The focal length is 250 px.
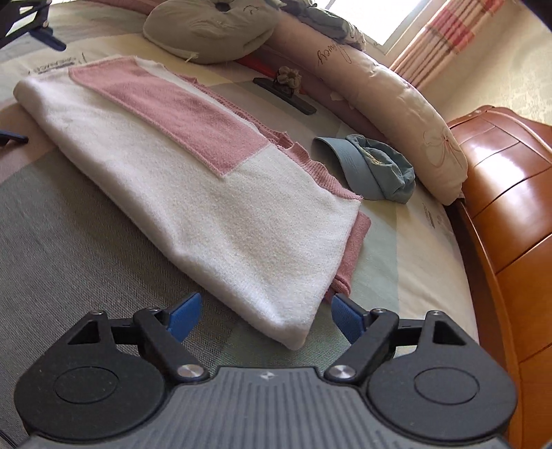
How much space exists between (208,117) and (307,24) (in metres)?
0.578

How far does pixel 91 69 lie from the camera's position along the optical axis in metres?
0.254

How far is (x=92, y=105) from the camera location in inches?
8.45

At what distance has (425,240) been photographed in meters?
0.462

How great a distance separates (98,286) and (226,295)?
0.287ft

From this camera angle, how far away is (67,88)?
21.2 centimetres

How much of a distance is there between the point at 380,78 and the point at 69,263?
30.78 inches

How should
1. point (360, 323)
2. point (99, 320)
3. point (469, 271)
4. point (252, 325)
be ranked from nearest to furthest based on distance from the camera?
point (99, 320)
point (360, 323)
point (252, 325)
point (469, 271)

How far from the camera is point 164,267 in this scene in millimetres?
174

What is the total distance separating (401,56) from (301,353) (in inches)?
92.81

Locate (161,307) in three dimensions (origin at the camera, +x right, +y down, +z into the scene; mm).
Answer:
(-69, 47, 156)

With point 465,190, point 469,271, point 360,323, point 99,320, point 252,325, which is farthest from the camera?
point 465,190

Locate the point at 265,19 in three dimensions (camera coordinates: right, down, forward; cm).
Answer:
(-0.1, -52.6, 45.9)

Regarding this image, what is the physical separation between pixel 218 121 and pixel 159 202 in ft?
0.515

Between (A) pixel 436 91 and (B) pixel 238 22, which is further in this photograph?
(A) pixel 436 91

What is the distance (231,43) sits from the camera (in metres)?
0.447

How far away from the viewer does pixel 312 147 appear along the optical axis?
0.426 m

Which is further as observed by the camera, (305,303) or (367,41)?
(367,41)

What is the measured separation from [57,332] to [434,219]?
2.493 ft

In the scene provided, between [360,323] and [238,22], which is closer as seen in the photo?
[360,323]

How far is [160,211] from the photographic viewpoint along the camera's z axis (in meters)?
0.179

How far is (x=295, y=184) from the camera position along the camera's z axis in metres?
0.284

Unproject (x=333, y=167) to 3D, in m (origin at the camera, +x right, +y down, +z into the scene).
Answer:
(0.116, -0.119, 0.420)
